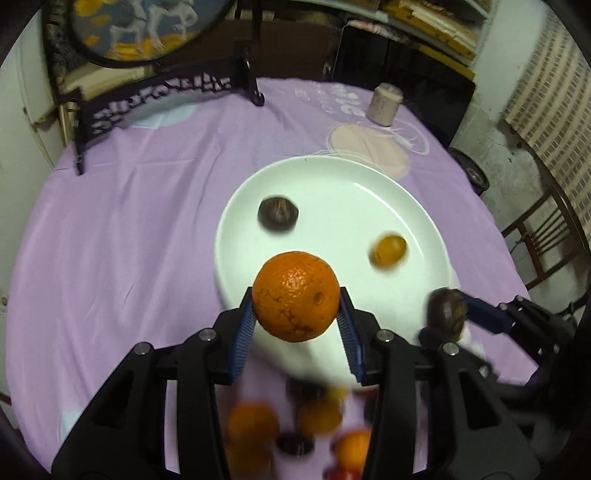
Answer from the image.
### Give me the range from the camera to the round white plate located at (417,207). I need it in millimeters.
264mm

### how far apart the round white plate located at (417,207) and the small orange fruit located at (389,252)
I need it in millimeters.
96mm

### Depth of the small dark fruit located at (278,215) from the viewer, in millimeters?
226mm

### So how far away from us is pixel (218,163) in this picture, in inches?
11.2in

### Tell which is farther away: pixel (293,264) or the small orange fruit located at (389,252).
the small orange fruit located at (389,252)

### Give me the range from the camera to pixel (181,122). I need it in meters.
0.341m

